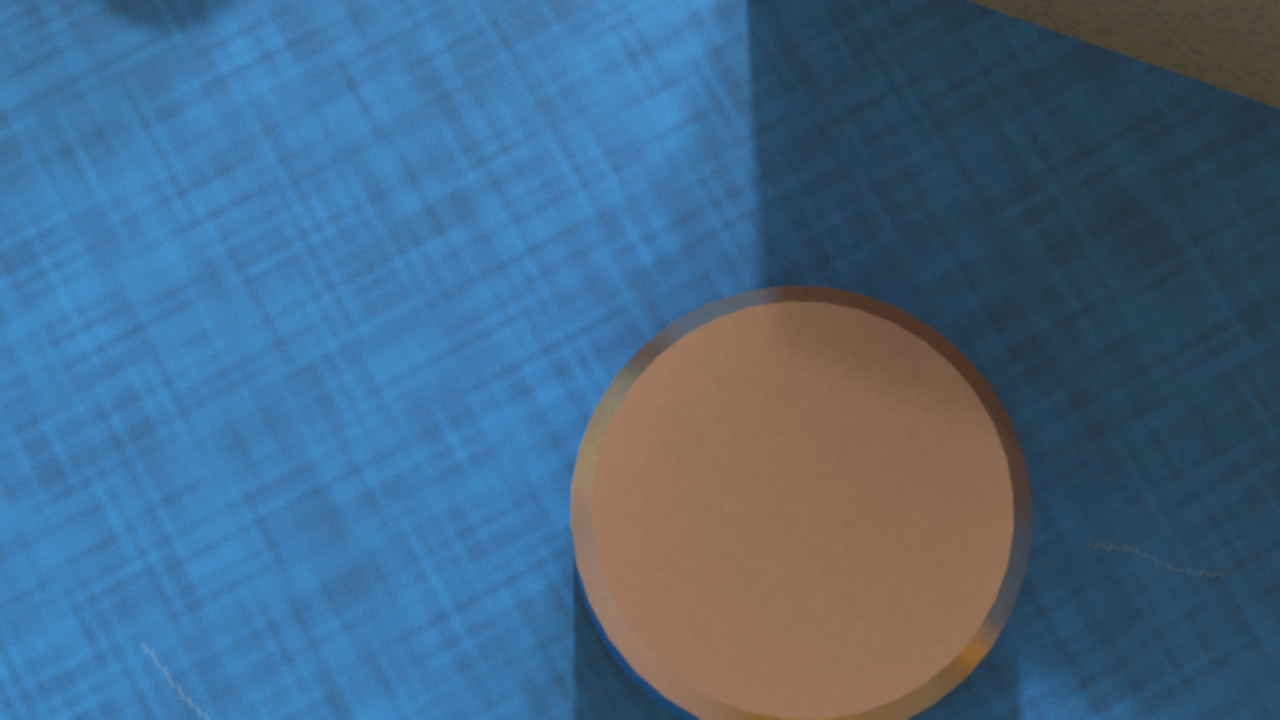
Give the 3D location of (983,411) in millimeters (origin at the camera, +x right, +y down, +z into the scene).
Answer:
(63, 9, 429)

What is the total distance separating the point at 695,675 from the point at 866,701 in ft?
0.102

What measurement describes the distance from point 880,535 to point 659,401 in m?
0.047

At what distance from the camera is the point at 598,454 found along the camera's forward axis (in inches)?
16.79

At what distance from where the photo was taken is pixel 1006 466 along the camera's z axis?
427mm

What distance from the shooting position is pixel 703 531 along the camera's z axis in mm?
423

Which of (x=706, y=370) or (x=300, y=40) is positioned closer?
(x=706, y=370)

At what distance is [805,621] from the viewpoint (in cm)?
42.0

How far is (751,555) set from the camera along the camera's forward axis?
42.3 cm

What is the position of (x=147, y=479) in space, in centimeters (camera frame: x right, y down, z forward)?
(-9.7, 2.4, 46.0)

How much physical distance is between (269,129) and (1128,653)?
20.1 centimetres

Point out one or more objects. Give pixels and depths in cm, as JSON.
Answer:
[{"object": "can", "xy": [799, 511], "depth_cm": 42.4}]

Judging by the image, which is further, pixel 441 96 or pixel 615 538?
pixel 441 96

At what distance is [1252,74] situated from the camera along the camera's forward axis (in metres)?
0.467

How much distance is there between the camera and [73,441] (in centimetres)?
46.1

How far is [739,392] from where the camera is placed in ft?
1.407
